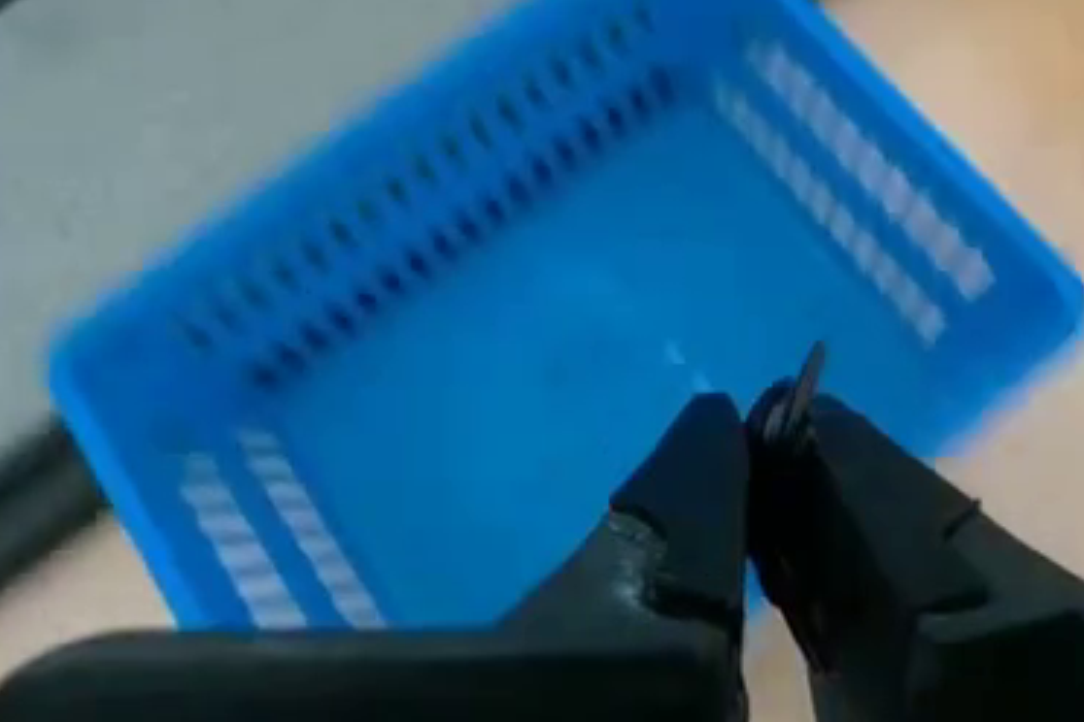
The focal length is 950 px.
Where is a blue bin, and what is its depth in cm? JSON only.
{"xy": [645, 199], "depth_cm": 22.8}
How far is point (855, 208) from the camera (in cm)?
20.1
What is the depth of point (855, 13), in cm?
24.3
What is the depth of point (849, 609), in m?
0.072
